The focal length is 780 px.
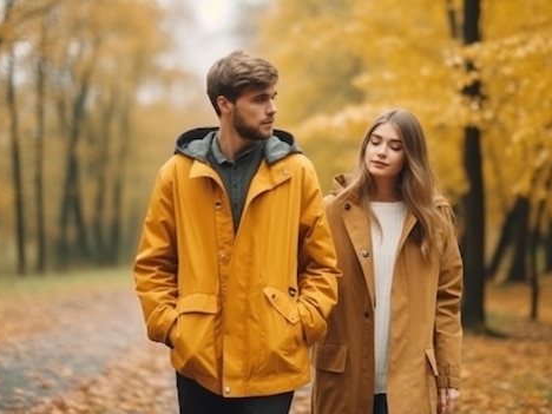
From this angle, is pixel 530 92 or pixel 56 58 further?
pixel 56 58

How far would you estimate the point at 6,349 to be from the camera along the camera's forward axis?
10164 millimetres

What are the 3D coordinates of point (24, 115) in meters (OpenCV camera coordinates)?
(-8.62, -3.15, 26.87)

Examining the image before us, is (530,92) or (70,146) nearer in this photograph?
(530,92)

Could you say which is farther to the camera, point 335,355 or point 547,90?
point 547,90

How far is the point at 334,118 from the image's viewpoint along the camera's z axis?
42.2ft

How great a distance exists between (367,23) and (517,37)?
181 inches

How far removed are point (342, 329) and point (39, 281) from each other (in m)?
20.7

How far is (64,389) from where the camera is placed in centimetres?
797

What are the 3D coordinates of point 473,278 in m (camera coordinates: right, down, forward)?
(3.03, 1.11, 12.02)

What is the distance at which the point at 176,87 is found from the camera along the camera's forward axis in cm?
3427

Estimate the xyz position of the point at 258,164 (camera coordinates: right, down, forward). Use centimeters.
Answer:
(-7, -17, 322)

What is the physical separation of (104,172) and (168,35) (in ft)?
21.1

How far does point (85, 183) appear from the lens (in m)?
35.6

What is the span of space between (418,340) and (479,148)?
8771 millimetres

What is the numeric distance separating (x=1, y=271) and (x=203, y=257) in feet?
87.6

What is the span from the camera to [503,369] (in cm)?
914

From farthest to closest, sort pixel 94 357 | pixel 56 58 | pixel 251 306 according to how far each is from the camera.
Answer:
1. pixel 56 58
2. pixel 94 357
3. pixel 251 306

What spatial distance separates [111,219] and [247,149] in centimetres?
3706

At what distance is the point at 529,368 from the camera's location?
921cm

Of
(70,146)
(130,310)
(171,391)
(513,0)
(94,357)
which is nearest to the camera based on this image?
(171,391)

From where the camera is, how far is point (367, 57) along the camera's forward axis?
15.3 metres

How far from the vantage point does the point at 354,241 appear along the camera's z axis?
3.61m
